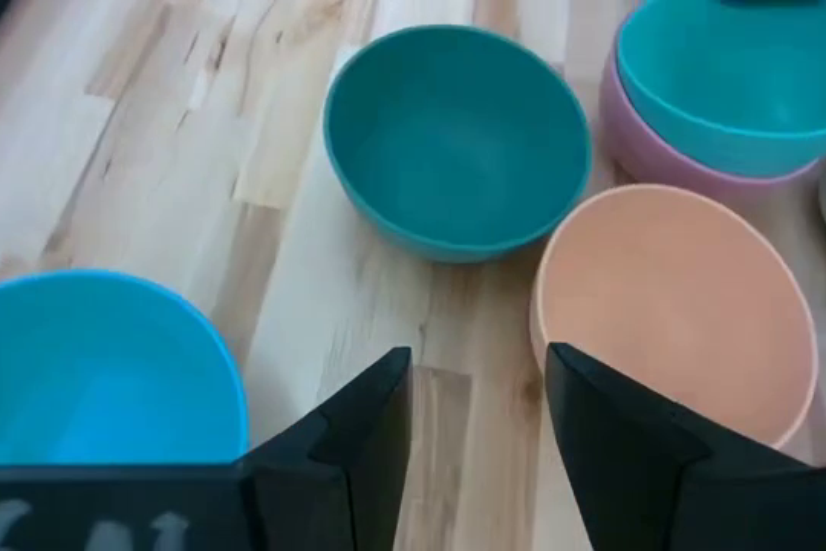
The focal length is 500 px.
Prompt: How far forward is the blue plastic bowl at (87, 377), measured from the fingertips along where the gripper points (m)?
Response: 0.120 m in the pointing direction.

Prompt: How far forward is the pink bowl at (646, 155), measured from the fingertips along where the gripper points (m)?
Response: 0.219 m in the pointing direction.

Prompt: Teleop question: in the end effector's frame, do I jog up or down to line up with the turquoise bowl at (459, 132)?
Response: In the gripper's frame, the vertical direction toward the turquoise bowl at (459, 132) is up.

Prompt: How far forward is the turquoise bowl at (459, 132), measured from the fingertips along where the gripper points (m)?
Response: 0.260 m in the pointing direction.

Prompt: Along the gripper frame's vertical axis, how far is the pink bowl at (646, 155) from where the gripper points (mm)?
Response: The gripper's vertical error to the pink bowl at (646, 155), expressed in its own frame, is 24 mm up.

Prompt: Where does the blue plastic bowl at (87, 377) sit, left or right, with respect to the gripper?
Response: My answer: left.

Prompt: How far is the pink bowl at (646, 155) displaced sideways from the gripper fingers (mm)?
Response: Looks like 123 mm right.

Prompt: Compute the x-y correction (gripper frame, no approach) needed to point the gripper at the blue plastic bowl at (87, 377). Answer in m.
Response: The gripper should go 0.185 m left and 0.076 m down.

